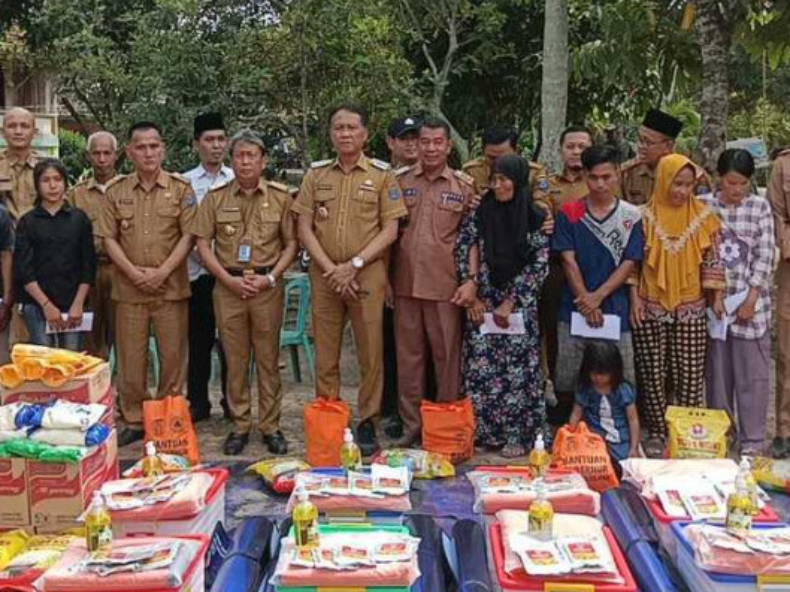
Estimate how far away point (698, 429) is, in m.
3.99
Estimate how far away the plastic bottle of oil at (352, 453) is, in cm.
326.8
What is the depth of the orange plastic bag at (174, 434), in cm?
427.7
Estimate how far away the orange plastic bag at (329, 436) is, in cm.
421.9
